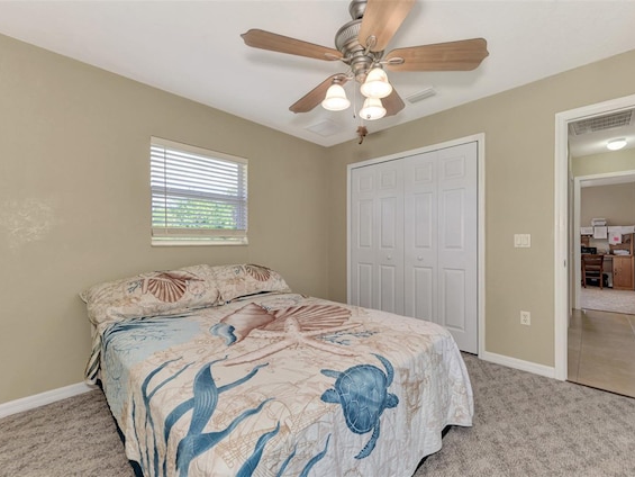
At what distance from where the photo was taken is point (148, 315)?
2125 millimetres

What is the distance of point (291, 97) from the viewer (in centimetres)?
281

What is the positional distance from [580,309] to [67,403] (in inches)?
254

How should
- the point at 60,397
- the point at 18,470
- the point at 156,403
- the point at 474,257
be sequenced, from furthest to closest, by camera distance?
1. the point at 474,257
2. the point at 60,397
3. the point at 18,470
4. the point at 156,403

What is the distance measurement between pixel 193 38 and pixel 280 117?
1.28 m

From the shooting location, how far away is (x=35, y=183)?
2.19 metres

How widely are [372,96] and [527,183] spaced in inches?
72.1

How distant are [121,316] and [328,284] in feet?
8.66

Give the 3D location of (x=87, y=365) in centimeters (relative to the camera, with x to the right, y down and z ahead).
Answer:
(-167, 92, 228)

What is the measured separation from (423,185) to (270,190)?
5.68ft

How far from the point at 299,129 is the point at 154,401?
10.3ft

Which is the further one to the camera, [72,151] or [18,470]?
[72,151]

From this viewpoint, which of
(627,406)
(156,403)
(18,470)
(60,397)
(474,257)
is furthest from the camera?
(474,257)

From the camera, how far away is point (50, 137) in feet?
7.38

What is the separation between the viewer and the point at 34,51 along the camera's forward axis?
7.22 feet

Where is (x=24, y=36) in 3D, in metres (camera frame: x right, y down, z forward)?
(-1.95, -1.35, 2.12)

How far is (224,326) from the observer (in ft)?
5.99

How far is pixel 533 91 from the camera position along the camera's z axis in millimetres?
2455

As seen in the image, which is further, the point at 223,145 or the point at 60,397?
the point at 223,145

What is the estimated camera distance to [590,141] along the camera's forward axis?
12.8ft

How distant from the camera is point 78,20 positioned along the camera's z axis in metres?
1.96

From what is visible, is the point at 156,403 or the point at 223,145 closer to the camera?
the point at 156,403

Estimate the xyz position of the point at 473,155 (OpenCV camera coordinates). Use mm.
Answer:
(1523, -801, 2821)
